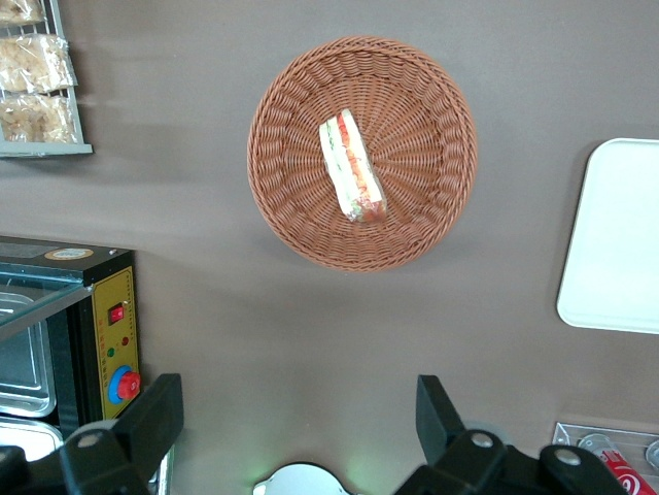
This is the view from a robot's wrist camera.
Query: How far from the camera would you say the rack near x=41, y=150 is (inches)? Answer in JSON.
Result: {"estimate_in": 21.6}
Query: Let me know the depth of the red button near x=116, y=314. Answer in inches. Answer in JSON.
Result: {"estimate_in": 24.1}
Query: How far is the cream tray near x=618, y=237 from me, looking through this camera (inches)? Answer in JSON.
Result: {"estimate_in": 21.6}
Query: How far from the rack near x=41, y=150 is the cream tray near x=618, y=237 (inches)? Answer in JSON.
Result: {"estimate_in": 31.7}
